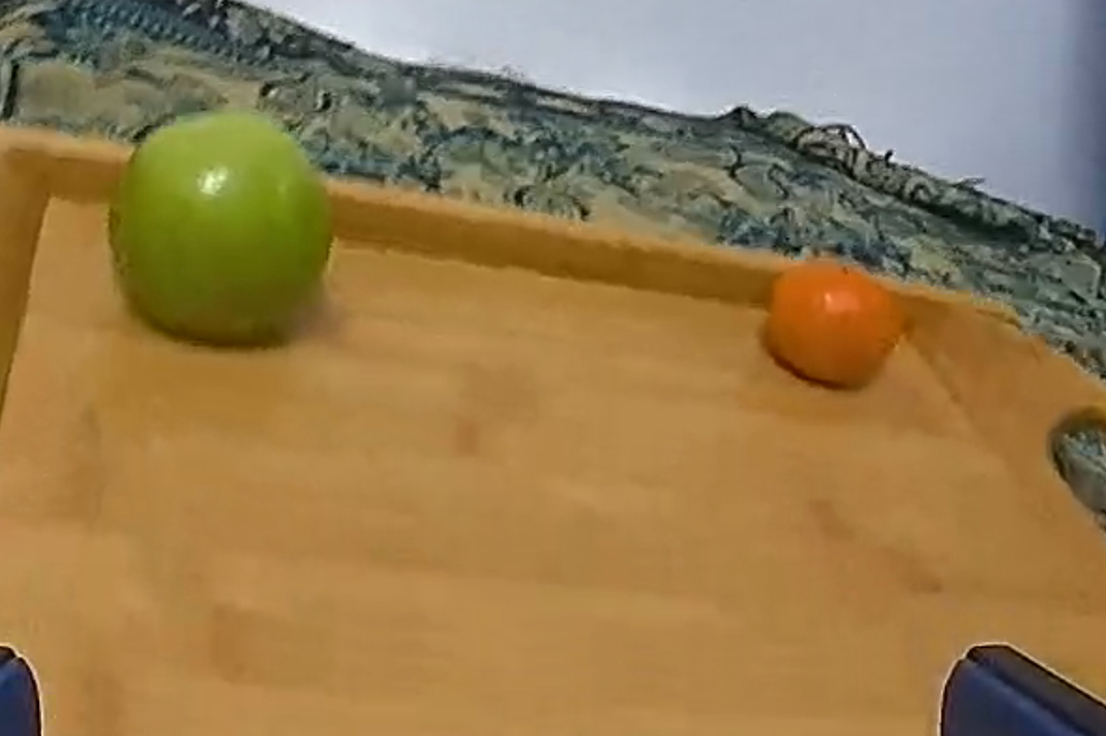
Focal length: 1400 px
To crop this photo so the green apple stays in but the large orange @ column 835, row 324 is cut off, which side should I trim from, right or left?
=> right
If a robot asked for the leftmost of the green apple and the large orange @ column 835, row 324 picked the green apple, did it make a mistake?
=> no
